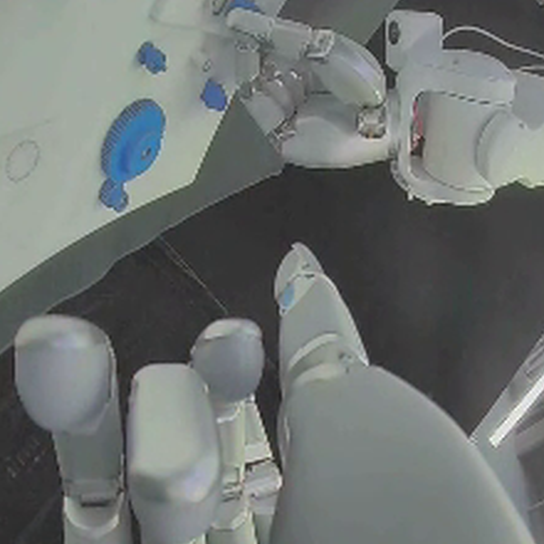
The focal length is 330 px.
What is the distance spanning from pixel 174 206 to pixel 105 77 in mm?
241

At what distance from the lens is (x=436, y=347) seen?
112.6cm

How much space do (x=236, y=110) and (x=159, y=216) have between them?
0.462 ft

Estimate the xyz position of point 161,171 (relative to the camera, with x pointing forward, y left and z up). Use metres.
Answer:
(0.358, 0.118, 0.090)

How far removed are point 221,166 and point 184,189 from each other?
0.261ft

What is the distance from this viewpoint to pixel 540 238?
3.358 feet

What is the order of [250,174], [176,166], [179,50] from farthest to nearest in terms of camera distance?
[250,174], [176,166], [179,50]

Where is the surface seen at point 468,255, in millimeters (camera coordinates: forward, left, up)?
(1073, -691, 80)

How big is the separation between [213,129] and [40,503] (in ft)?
2.188

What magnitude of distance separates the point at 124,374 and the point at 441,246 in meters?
1.034

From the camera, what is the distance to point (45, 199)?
21.7 cm

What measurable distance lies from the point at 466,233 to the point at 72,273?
1159 millimetres

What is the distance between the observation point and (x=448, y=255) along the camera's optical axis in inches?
42.66

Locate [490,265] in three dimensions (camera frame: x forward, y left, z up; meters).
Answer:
(1.064, -0.786, 0.061)

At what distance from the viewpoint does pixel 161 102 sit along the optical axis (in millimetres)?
281

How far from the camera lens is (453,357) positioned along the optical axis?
1.118m

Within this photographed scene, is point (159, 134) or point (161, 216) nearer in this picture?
point (159, 134)

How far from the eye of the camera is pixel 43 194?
21.2 centimetres

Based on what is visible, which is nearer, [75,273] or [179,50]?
[179,50]

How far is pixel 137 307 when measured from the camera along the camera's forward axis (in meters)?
0.831

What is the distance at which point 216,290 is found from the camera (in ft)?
3.419

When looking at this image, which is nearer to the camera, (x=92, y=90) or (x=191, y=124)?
(x=92, y=90)

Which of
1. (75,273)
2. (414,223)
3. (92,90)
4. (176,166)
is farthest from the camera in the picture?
(414,223)
